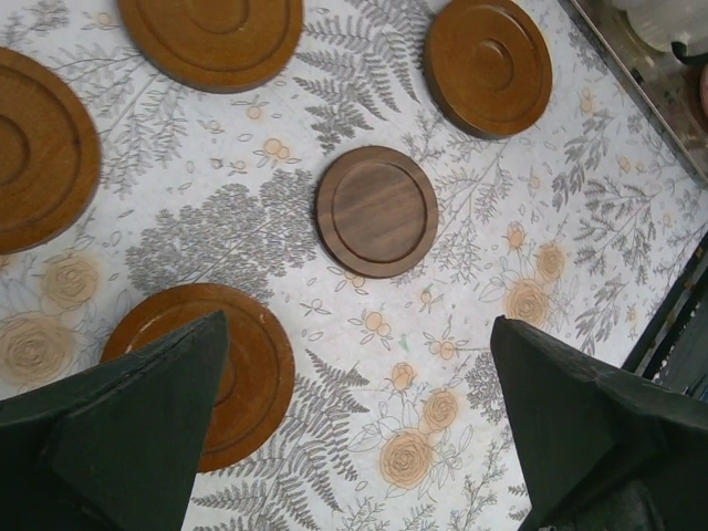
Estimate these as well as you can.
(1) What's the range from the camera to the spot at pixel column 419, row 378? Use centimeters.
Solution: Roughly 33.3 cm.
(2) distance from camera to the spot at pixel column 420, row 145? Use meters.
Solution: Roughly 0.342 m.
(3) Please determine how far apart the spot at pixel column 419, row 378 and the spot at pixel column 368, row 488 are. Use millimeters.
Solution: Roughly 81 mm.
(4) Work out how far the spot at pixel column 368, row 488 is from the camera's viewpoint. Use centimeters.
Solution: Roughly 31.8 cm.
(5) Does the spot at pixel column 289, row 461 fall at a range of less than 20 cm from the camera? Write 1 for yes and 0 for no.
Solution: 0
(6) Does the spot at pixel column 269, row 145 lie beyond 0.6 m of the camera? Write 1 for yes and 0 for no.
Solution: 0
